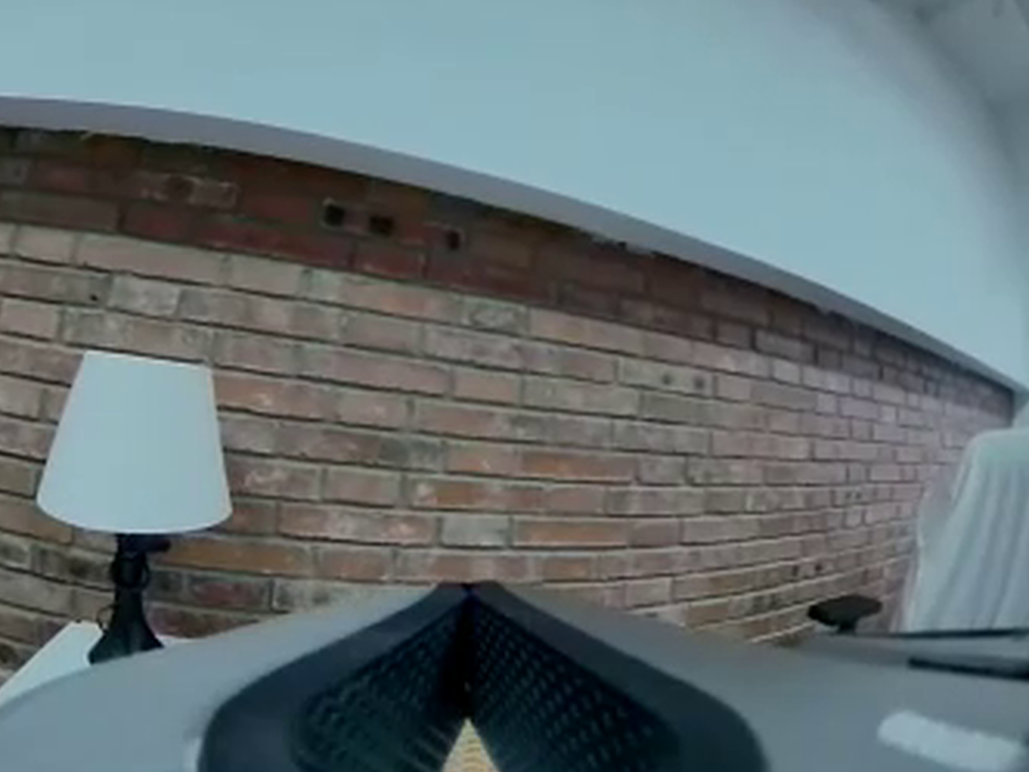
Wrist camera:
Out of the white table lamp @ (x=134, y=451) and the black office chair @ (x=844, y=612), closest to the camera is the white table lamp.
